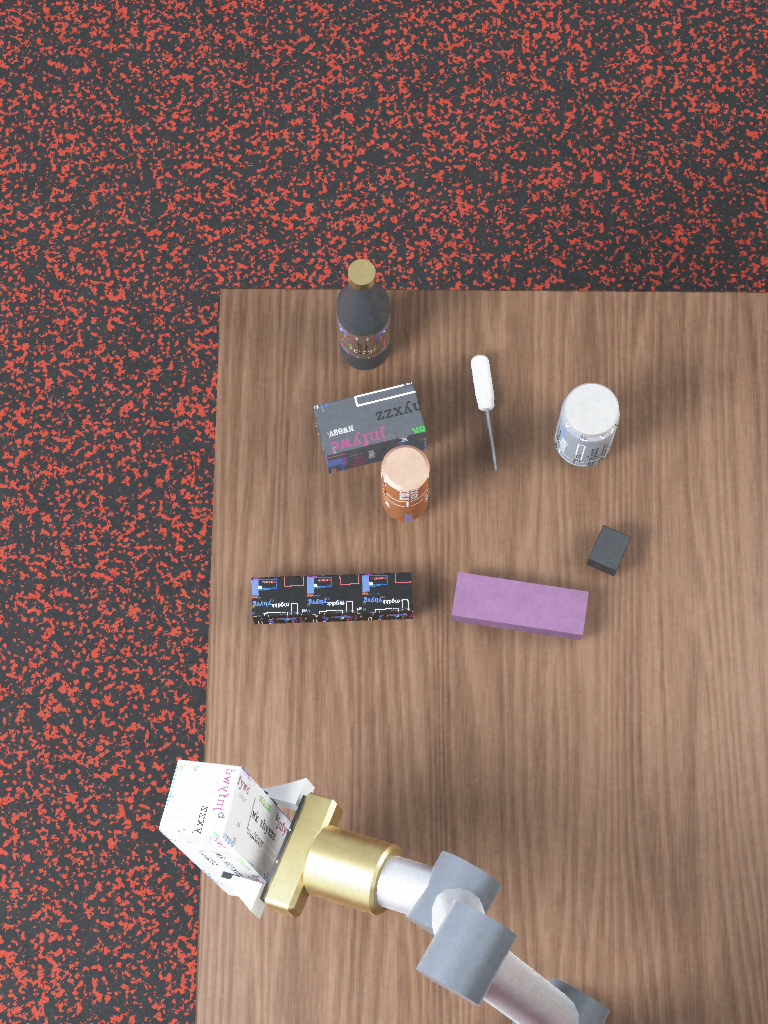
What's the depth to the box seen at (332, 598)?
2.28 metres

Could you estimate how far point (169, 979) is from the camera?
2.93 metres

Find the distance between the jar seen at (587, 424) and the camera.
2.25 metres

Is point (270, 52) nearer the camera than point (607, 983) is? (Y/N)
N

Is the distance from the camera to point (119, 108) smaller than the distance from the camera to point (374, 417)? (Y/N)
N

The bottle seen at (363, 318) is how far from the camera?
2.25 metres

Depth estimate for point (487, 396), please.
2.37 metres

